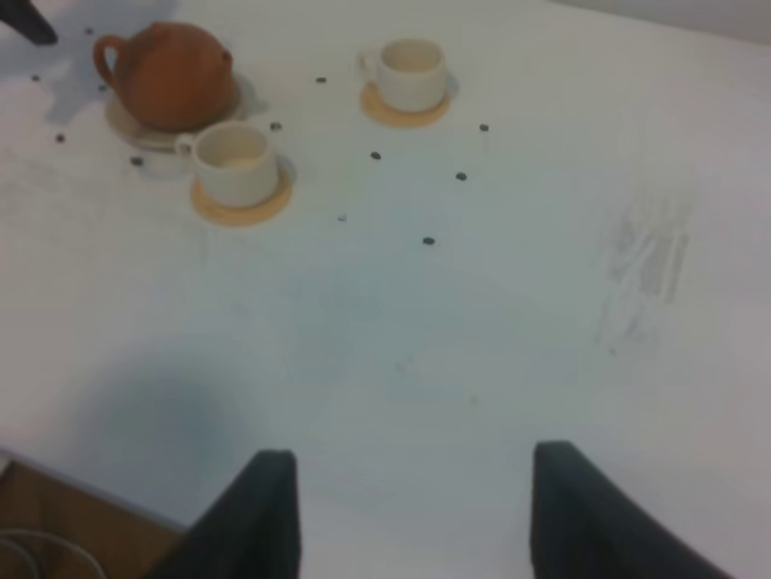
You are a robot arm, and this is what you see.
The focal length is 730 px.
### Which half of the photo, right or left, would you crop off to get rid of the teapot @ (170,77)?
left

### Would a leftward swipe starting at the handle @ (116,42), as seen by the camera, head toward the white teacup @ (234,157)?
no

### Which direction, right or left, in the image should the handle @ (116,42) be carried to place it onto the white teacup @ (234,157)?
right

